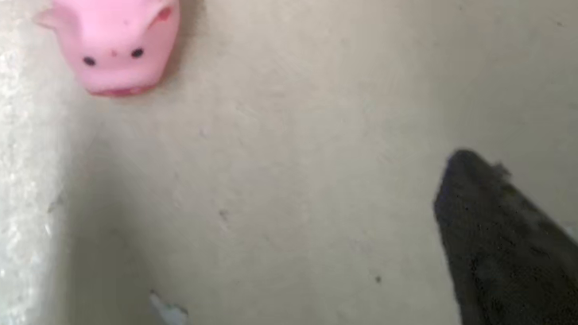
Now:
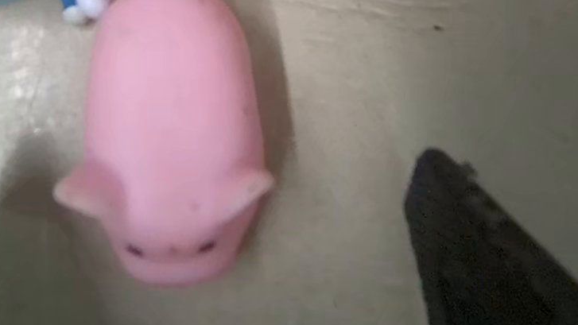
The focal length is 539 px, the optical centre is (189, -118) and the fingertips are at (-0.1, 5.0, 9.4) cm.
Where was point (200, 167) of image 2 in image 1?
out of view
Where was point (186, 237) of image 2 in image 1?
[122, 43]
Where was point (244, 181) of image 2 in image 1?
[158, 0]
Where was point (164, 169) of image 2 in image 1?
[105, 2]
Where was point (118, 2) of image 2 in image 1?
out of view
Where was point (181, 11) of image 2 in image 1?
out of view
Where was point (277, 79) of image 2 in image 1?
out of view
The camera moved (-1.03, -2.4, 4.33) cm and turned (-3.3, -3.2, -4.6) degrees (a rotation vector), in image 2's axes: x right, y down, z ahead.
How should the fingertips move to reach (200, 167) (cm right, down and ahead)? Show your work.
Match in image 1: out of view, so can't triangulate
Estimated depth ≈ 8.6 cm
Right of the camera ≈ 0.2 cm
Down from the camera ≈ 4.3 cm
Offset = (right, down, depth) - fingertips = (0.2, 4.3, 8.6) - (-0.1, 5.0, 9.4) = (0.3, -0.7, -0.8) cm
Between the fingers? maybe
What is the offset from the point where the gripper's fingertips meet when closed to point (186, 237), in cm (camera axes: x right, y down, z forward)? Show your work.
Match in image 1: (122, 43)
Lens distortion: small
With the camera's turn undone = (122, 43) rotated by (3.3, 3.2, 4.6) degrees = (142, 4)
Disparity in y = 4 - 237 = -233 px
Pixels from centre = 4 - (-118) = 122 px
Depth = (focal length · move down - pixels from centre · move ahead) / disparity = (539 · (-2.4) - 122 · 4.33) / (-233) = (-1293.6 - 528.26) / (-233) = -1821.86 / (-233) = 7.8 cm
Right of the camera ≈ 0.0 cm
Down from the camera ≈ 4.8 cm
Offset = (right, down, depth) - fingertips = (0.0, 4.8, 7.8) - (-0.1, 5.0, 9.4) = (0.1, -0.2, -1.6) cm
Between the fingers? yes
